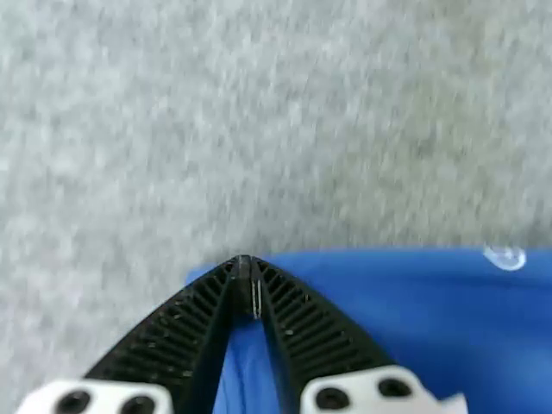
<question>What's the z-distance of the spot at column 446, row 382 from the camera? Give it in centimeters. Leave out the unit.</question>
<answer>12.7</answer>
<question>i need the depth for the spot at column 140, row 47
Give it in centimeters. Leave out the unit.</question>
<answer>13.0</answer>
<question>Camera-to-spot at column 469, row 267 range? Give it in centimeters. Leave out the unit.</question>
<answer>12.5</answer>
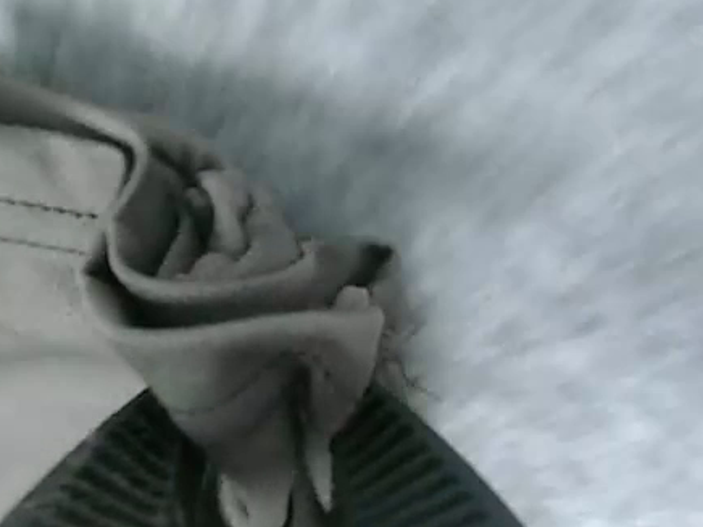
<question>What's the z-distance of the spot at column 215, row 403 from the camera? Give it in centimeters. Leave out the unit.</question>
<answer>10.8</answer>
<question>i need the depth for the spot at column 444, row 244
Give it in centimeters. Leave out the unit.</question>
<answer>13.7</answer>
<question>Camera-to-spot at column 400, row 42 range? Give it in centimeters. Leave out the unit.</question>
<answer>12.7</answer>
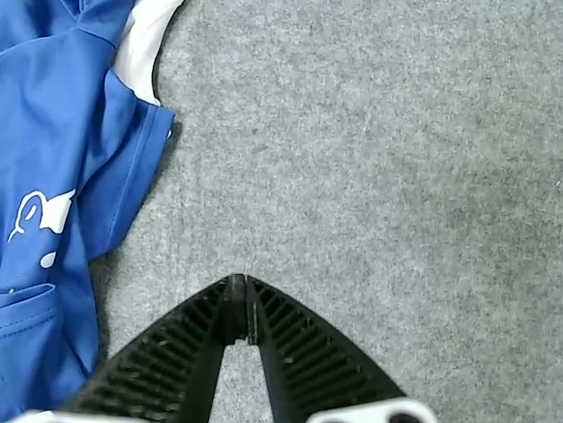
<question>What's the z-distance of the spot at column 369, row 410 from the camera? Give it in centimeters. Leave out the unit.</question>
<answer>7.7</answer>
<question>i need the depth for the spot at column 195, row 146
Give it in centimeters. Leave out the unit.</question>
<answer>31.0</answer>
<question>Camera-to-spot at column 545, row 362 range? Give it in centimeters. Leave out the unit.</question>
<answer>28.6</answer>
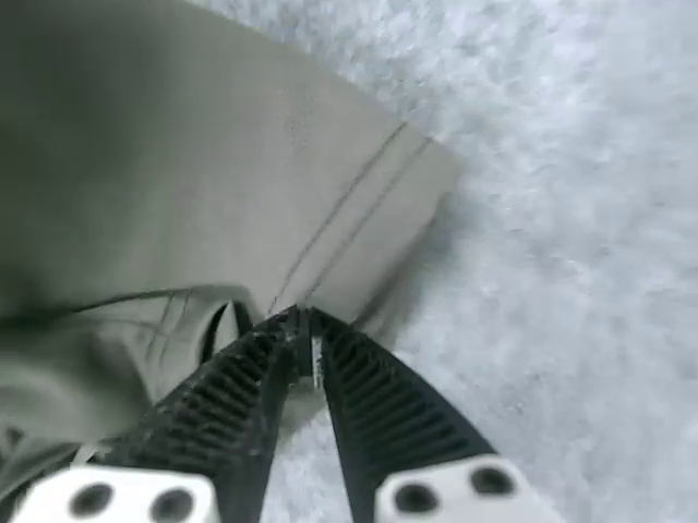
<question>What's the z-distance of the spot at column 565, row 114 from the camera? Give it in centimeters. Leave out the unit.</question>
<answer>14.0</answer>
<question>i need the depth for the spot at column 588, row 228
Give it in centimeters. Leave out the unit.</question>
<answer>15.0</answer>
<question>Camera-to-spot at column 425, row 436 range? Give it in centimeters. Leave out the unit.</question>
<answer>8.8</answer>
